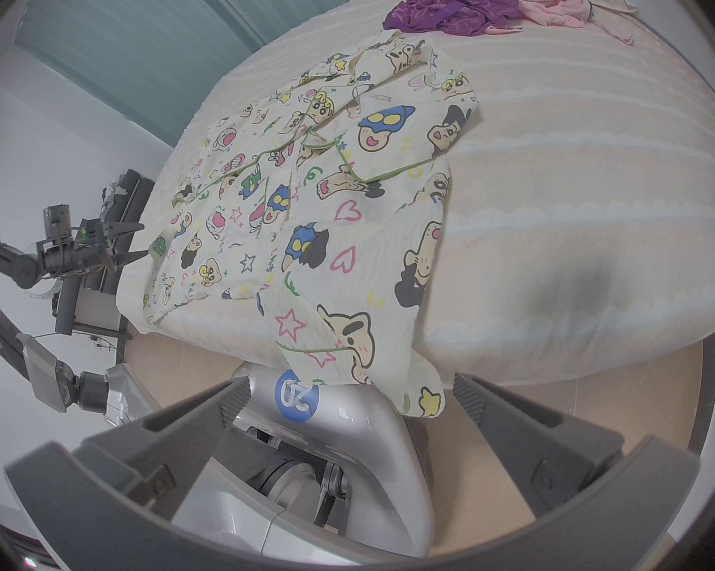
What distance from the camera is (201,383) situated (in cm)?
80.3

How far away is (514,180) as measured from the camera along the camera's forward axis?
13.5 centimetres

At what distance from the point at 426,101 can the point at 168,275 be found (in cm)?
48.9

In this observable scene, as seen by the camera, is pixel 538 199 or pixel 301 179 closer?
pixel 538 199

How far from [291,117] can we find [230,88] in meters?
0.74

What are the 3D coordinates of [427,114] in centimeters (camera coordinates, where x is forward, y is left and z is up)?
(15.1, -6.3, 14.6)

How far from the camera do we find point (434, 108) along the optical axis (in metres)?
0.15

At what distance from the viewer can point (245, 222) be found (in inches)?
9.55

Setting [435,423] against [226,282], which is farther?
[435,423]

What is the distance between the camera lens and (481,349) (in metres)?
0.13

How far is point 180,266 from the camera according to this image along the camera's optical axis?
0.986ft

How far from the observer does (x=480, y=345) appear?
0.13 meters

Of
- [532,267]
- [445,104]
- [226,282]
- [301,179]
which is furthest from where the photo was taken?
[226,282]

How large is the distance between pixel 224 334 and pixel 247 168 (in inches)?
9.50

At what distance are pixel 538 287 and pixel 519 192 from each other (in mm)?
72

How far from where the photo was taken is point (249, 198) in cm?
25.1

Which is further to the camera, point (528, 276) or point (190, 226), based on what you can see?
point (190, 226)

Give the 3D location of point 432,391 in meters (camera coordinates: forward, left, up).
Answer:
(0.132, -0.049, -0.070)

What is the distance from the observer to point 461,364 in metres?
0.14

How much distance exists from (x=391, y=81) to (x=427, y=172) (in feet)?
0.58

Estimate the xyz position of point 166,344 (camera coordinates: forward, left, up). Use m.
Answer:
(1.012, 1.158, -0.381)

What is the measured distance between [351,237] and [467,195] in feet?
0.31

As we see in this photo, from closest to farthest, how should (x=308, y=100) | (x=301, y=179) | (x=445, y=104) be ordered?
(x=445, y=104) < (x=301, y=179) < (x=308, y=100)
